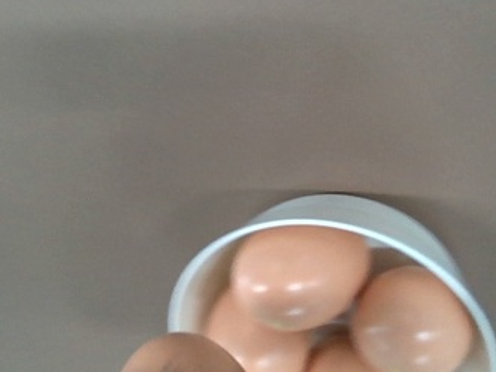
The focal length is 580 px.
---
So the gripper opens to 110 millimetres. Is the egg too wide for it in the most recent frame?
no
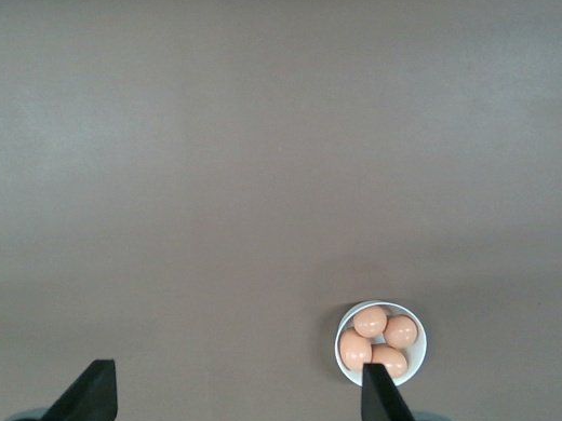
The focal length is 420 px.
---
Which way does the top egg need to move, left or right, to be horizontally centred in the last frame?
left
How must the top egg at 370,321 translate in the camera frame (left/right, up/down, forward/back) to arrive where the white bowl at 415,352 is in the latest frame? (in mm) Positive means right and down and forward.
(66, 47, 20)
